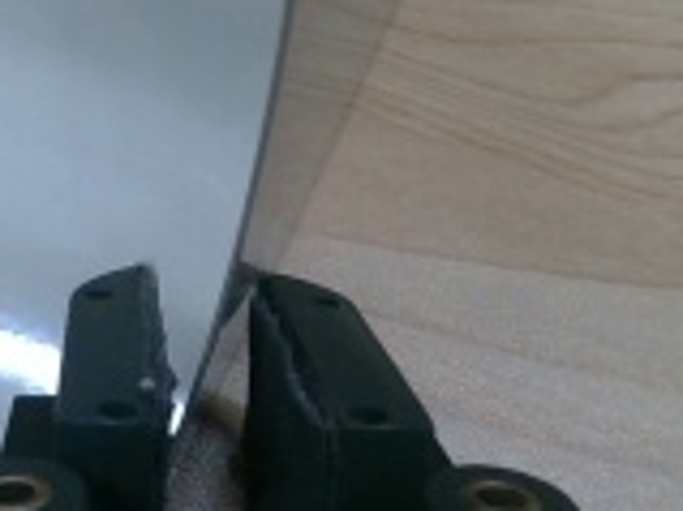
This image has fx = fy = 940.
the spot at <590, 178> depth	6 inches
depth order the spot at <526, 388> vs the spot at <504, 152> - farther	the spot at <504, 152>
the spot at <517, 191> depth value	6 inches
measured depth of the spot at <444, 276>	5 inches
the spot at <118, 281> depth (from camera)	4 inches
